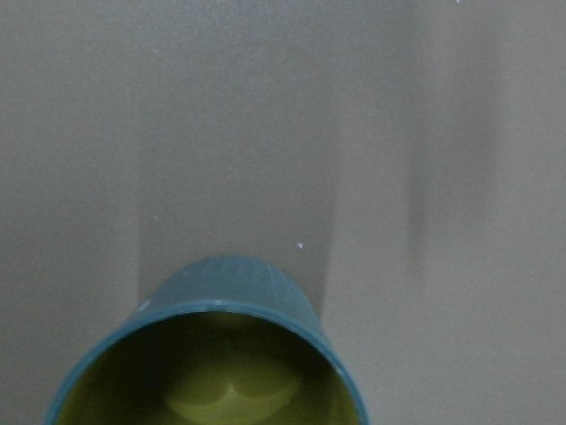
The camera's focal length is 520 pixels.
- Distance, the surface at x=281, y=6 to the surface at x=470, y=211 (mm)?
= 118
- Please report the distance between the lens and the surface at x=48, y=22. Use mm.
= 211
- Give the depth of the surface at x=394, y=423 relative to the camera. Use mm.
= 228
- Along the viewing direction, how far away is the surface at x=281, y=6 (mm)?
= 214
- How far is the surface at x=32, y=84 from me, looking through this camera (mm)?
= 212
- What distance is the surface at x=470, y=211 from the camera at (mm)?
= 223
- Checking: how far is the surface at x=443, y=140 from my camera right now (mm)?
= 220
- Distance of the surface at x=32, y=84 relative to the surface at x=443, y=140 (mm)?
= 170
